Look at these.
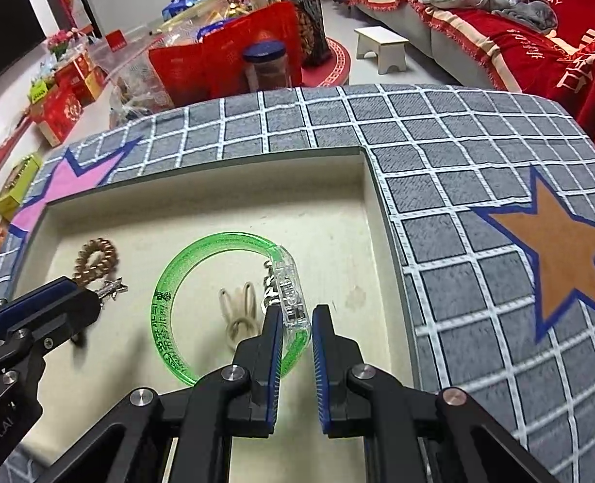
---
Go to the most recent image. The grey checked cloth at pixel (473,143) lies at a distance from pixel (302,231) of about 0.18 m.
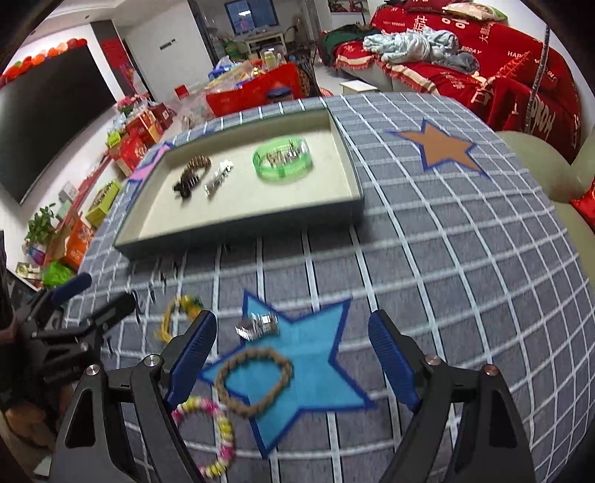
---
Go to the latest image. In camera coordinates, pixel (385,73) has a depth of 1.07 m.
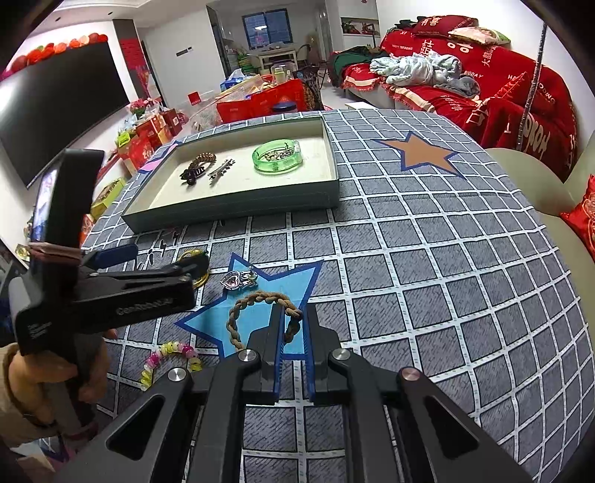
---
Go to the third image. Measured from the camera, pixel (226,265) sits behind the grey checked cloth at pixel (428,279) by 0.04 m.
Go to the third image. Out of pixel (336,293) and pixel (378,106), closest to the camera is pixel (336,293).
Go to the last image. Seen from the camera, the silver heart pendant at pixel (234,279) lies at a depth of 0.20 m.
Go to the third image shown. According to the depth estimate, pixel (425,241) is 0.19 m from the camera.
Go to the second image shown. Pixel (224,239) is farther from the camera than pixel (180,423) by 0.08 m.
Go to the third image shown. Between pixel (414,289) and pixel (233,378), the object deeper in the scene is pixel (414,289).
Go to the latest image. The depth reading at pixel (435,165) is 0.27 m.
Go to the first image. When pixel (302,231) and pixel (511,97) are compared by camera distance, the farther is pixel (511,97).
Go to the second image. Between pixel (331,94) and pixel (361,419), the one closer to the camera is pixel (361,419).
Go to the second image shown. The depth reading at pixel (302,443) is 0.12 m.
